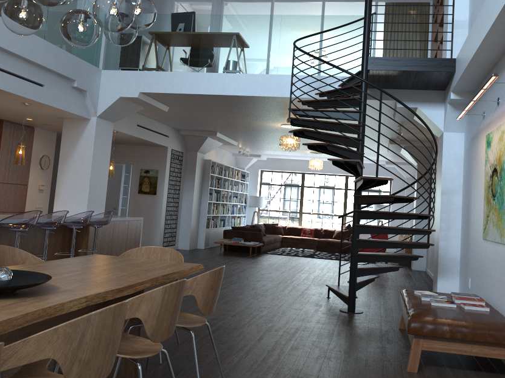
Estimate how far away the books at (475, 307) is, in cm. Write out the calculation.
Opposite edges: (460, 305), (489, 308)
Actual size ≈ 27.3 cm
Size in the image = √((489 - 460)² + (308 - 305)²) = 29 px
Focal length ≈ 540 px
Depth = focal length · actual size / size in the image = 540 · 27.3 / 29 = 508.3 cm
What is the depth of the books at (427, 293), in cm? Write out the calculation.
Opposite edges: (413, 292), (437, 294)
Actual size ≈ 25.3 cm
Size in the image = √((437 - 413)² + (294 - 292)²) = 24 px
Depth = focal length · actual size / size in the image = 540 · 25.3 / 24 = 569.2 cm
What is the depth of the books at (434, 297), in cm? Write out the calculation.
Opposite edges: (420, 297), (447, 298)
Actual size ≈ 26.4 cm
Size in the image = √((447 - 420)² + (298 - 297)²) = 27 px
Depth = focal length · actual size / size in the image = 540 · 26.4 / 27 = 528.0 cm
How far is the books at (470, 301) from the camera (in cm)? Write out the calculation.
Opposite edges: (451, 298), (485, 302)
Actual size ≈ 33.8 cm
Size in the image = √((485 - 451)² + (302 - 298)²) = 34 px
Depth = focal length · actual size / size in the image = 540 · 33.8 / 34 = 536.8 cm
